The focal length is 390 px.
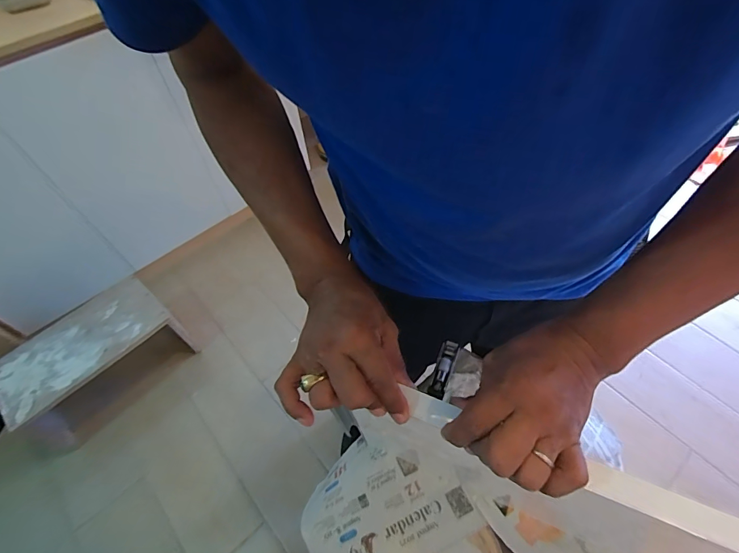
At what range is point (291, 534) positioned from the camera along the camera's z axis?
3.379 feet

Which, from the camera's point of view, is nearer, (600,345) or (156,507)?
(600,345)

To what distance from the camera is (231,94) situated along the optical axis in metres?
0.353

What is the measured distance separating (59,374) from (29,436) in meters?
0.268

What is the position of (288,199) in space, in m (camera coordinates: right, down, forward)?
(-0.076, -0.072, 0.368)

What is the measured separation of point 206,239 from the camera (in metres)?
1.643

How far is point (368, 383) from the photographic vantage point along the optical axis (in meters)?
0.316

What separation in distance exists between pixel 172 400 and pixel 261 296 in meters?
0.439

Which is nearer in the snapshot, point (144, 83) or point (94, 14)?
point (94, 14)

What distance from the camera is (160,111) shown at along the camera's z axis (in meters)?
1.413

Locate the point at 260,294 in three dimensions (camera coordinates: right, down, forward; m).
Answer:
(-0.400, 0.066, 1.435)

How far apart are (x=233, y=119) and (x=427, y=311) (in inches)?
12.89

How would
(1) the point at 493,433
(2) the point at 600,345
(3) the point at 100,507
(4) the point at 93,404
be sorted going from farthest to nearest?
1. (4) the point at 93,404
2. (3) the point at 100,507
3. (2) the point at 600,345
4. (1) the point at 493,433

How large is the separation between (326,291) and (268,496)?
973 millimetres

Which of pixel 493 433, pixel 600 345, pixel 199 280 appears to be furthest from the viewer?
pixel 199 280

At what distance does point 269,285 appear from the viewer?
1.453 metres

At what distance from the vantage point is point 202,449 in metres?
1.160

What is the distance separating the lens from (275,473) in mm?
1123

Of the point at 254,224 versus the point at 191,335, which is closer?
the point at 191,335

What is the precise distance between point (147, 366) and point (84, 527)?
450mm

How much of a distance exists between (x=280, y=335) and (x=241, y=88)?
43.10 inches

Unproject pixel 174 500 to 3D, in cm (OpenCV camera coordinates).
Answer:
(-53.7, 61.4, 108.1)

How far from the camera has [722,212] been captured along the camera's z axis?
0.269 metres
